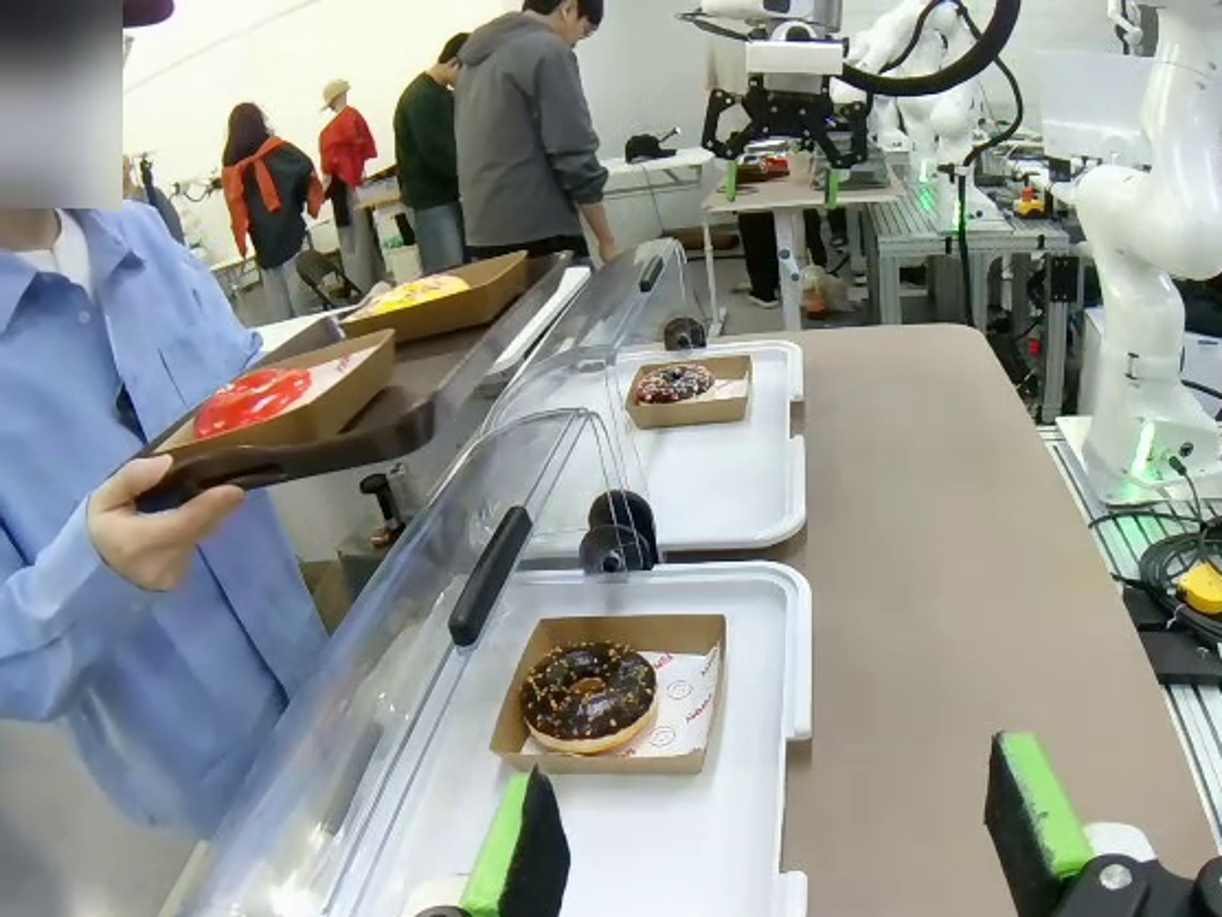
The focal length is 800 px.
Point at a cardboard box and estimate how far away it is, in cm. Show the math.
Pixel: (681, 635)
Edge pixels: (507, 694), (722, 694)
Size in the image = 722 - 507 = 215 px
True size ≈ 14.6 cm
Distance = focal length * true size / size in the image = 800 * 14.6 / 215 = 54.3 cm
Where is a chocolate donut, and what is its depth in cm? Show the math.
Pixel: (586, 696)
Edge pixels: (521, 698), (654, 698)
Size in the image = 654 - 521 = 133 px
True size ≈ 9.0 cm
Distance = focal length * true size / size in the image = 800 * 9.0 / 133 = 54.1 cm
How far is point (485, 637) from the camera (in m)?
0.609
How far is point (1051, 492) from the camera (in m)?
0.702
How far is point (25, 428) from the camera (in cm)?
43.2
